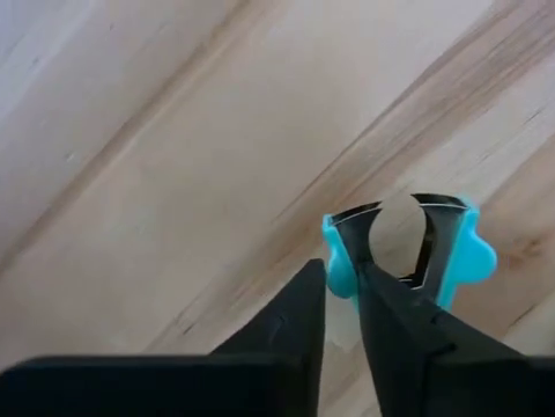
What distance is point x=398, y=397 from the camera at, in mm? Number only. 70
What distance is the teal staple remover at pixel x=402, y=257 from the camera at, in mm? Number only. 124
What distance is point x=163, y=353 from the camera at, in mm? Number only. 142
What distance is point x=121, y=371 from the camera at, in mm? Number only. 36
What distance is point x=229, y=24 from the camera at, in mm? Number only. 123
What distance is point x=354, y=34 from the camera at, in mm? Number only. 121
